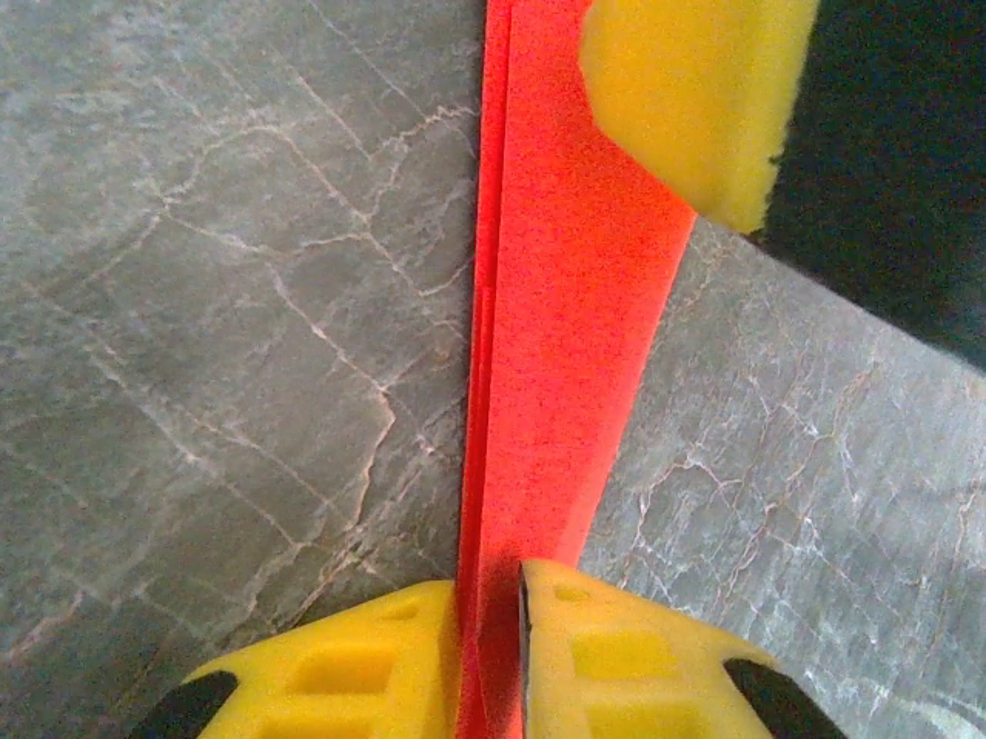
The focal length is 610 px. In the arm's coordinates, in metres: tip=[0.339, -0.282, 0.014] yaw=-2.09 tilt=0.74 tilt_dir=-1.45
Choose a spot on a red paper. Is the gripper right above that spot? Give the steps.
Red paper: pixel (580, 231)
Going straight down, the gripper lands at: (491, 594)
Offset right in the image: about 0.018 m
Offset up in the image: about 0.057 m
Image right, in the arm's axes = (cos(yaw), sin(yaw)) = (cos(-2.09), sin(-2.09)) = (-0.496, -0.868)
Image up, in the arm's axes = (-sin(yaw), cos(yaw)) = (0.868, -0.496)
Move = offset right * image right + offset up * image up = 0.018 * (-0.496, -0.868) + 0.057 * (0.868, -0.496) = (0.041, -0.044) m
Goal = tip + move = (0.339, -0.282) + (0.041, -0.044) = (0.380, -0.326) m
Length of the move = sqrt(0.041^2 + (-0.044)^2) = 0.060 m
Lined up (within 0.02 m)? 0.060 >= 0.02, so no
